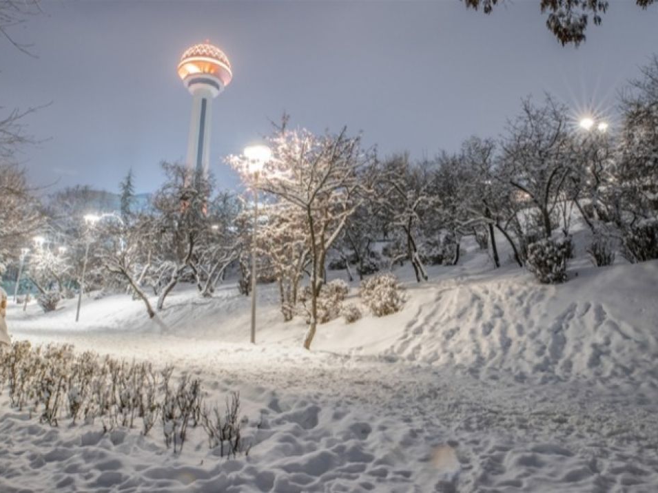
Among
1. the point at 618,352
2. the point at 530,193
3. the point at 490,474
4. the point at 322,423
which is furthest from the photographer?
the point at 530,193

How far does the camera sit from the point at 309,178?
35.5ft

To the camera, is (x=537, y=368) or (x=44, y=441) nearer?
(x=44, y=441)

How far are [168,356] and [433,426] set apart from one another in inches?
300

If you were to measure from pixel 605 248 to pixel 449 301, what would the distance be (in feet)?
17.1

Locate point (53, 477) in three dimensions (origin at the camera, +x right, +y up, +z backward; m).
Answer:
(-2.38, -1.99, -3.20)

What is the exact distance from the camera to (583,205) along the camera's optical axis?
19.8 metres

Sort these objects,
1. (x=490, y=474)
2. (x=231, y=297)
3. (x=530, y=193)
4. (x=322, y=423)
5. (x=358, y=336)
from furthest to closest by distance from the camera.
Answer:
(x=231, y=297) > (x=530, y=193) > (x=358, y=336) > (x=322, y=423) > (x=490, y=474)

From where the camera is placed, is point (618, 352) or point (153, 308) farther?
point (153, 308)

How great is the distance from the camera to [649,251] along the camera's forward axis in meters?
11.7

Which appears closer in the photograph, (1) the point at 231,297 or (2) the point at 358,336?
(2) the point at 358,336

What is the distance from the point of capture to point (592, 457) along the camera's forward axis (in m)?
3.92

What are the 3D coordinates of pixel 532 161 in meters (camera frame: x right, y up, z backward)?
(7.19, 3.03, -14.26)

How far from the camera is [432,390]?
664 cm

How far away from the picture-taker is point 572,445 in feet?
14.0

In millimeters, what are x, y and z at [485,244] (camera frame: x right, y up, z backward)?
(8651, 142, -22271)

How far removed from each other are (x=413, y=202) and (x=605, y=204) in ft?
23.3

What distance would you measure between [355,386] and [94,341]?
11.2m

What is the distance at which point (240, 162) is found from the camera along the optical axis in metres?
14.5

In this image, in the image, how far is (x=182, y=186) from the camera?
77.5 feet

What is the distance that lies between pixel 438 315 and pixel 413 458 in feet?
26.7

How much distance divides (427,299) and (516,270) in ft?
13.5

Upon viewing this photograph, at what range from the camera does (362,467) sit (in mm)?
3653
